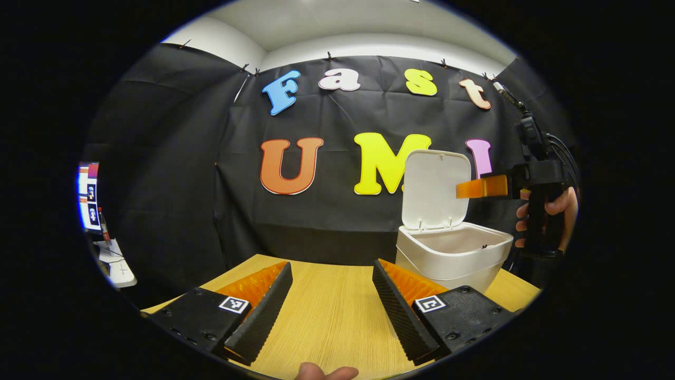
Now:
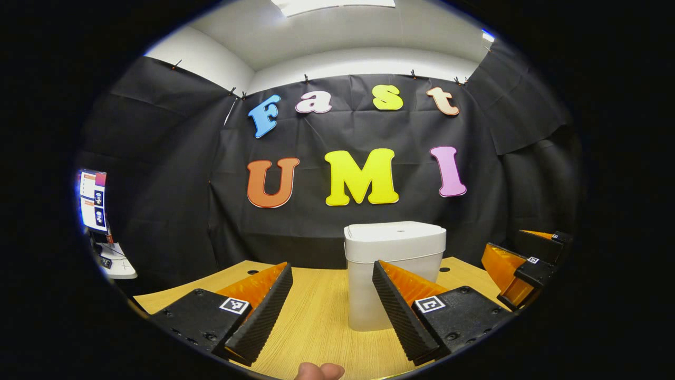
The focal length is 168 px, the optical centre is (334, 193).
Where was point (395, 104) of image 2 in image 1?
[429, 89]
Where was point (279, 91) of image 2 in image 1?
[298, 67]
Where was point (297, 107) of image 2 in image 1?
[320, 84]
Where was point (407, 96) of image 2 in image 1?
[441, 84]
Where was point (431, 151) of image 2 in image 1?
[467, 143]
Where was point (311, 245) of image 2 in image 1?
[336, 240]
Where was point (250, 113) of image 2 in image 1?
[264, 89]
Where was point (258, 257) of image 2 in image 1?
[273, 251]
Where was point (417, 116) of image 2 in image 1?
[451, 105]
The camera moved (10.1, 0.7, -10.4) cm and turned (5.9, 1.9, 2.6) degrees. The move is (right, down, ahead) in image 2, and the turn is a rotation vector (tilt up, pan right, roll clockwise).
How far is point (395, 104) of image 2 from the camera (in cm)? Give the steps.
Same point in image 1: (429, 89)
Lens distortion: too large to triangulate
Depth: about 81.8 cm
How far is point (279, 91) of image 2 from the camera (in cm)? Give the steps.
Same point in image 1: (298, 67)
Lens distortion: too large to triangulate
Depth: about 96.8 cm
